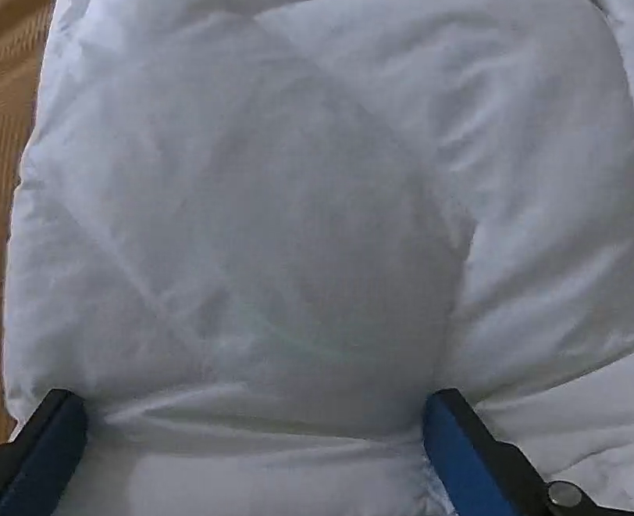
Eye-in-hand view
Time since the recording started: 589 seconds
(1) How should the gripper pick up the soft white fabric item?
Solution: Pinch a fold or edge of the fabric gently and lift slowly so it doesn't snag or tear.
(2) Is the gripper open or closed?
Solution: The gripper is open, with its two fingers wide apart.
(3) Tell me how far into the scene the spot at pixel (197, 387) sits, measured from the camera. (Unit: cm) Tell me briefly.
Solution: Depth: 10.1 centimeters.
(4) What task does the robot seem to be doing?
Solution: It seems to be handling a piece of soft white padded fabric, perhaps to grasp, fold or straighten it.
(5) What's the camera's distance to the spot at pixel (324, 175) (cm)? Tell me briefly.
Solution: Approximately 11.3 centimeters.
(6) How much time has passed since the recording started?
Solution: 589 seconds have passed since the recording started.
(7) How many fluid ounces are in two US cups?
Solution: There are 16 US fluid ounces in two US cups.
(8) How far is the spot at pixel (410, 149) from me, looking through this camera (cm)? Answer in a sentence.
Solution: I'd estimate 12.1 centimeters.
